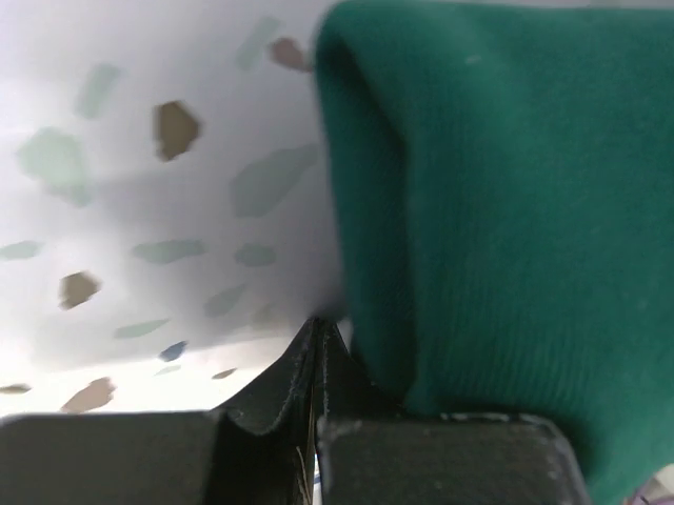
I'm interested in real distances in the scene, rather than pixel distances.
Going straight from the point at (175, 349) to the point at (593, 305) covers 0.11 meters.
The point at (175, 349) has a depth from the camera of 0.13 meters.
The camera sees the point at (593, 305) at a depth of 0.06 meters.
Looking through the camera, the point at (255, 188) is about 0.09 meters away.
